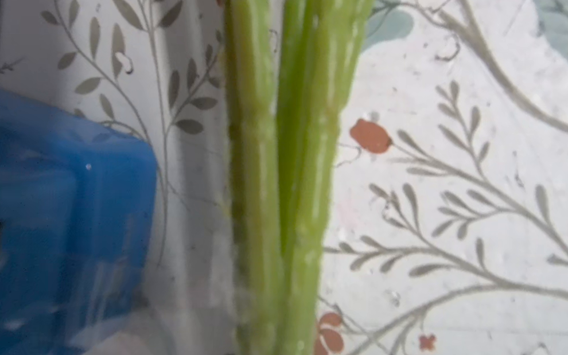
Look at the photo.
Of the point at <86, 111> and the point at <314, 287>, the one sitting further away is the point at <86, 111>.
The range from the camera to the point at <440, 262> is 9.0 centimeters.
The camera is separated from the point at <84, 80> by 10.3 centimeters.
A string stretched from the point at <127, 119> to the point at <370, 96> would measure 6.4 centimeters.
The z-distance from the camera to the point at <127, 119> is 10.2 centimeters.
